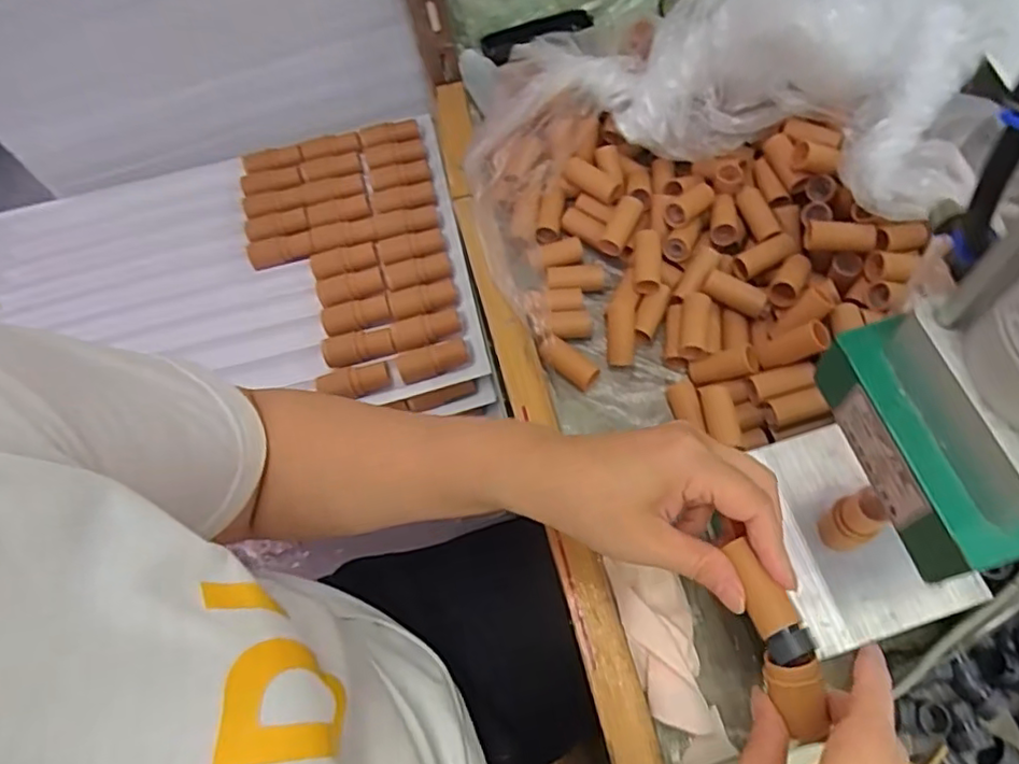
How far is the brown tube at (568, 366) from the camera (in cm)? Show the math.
Edge pixels: (539, 341), (594, 382)
Physical size: about 5.1 cm
Size in pixels = sqrt((594 - 539)^2 + (382 - 341)^2) = 69 px
Focal length: about 650 px
Depth = focal length * physical size / size in pixels = 650 * 5.1 / 69 = 48.0 cm
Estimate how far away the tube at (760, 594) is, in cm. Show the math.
Edge pixels: (732, 540), (781, 630)
Physical size: about 4.9 cm
Size in pixels = sqrt((781 - 732)^2 + (630 - 540)^2) = 102 px
Depth = focal length * physical size / size in pixels = 650 * 4.9 / 102 = 31.2 cm
